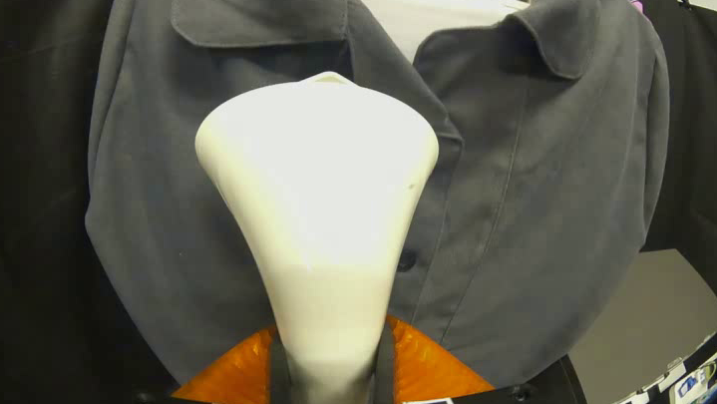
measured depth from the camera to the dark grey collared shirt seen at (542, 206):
20 centimeters.
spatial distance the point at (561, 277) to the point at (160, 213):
31 centimeters.
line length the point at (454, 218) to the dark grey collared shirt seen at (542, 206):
7 centimeters.
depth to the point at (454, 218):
20 centimeters.
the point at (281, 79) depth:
15 centimeters.
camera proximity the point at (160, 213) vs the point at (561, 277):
The point at (160, 213).
